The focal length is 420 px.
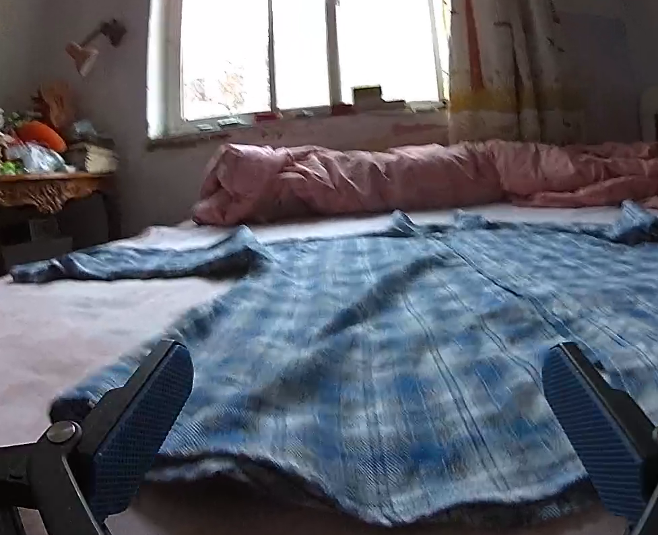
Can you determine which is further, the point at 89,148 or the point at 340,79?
the point at 340,79

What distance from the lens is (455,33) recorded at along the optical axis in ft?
4.32

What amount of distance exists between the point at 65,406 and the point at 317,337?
6.32 inches

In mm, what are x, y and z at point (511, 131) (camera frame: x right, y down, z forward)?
(659, -486, 1336)

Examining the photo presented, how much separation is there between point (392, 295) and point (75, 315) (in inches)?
12.70

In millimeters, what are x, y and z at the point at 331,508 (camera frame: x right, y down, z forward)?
(-1, 86, 130)

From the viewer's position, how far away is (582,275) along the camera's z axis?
396 mm

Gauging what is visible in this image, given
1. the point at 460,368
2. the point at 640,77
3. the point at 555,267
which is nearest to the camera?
the point at 460,368

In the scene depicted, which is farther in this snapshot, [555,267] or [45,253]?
[45,253]

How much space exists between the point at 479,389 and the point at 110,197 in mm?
1703

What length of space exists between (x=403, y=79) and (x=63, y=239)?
1.59 meters

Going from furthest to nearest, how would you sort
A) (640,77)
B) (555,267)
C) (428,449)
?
(640,77) > (555,267) > (428,449)

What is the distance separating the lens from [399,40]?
159.1 cm

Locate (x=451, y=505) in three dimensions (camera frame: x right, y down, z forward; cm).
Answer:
(4.1, 8.5, 12.4)

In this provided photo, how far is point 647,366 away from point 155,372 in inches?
8.24

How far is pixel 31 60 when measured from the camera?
145.4 centimetres

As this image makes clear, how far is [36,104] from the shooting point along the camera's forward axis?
1.33 metres

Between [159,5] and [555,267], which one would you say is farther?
[159,5]

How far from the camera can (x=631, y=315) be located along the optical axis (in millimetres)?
240

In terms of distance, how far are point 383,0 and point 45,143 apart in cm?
155.4

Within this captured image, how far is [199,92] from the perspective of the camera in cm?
169.4

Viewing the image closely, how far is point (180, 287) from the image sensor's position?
486 millimetres

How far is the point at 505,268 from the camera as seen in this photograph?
17.99 inches
